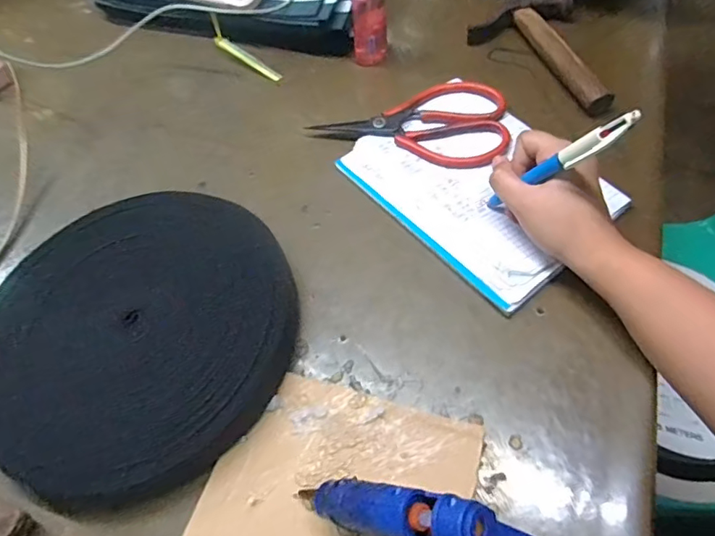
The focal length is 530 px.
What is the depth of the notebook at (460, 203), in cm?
44.7
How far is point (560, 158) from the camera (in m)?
0.365
